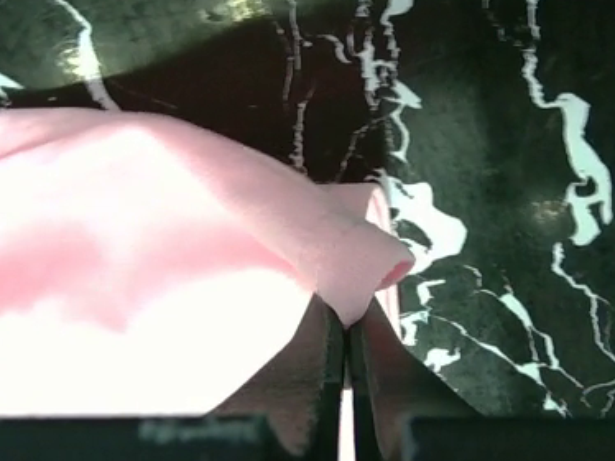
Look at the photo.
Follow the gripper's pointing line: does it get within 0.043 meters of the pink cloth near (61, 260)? no
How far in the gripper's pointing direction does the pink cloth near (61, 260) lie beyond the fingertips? Around 0.047 meters to go.
